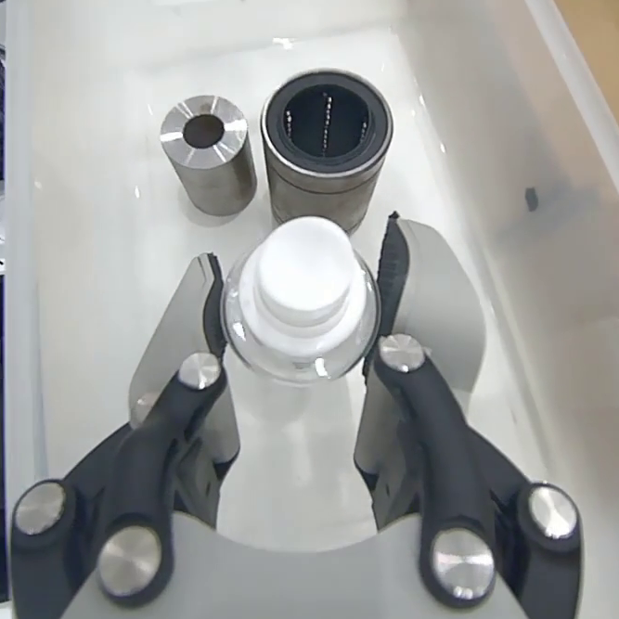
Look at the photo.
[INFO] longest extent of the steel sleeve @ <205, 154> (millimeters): 59
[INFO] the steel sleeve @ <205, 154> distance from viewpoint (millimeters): 192
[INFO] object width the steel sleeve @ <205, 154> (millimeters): 35
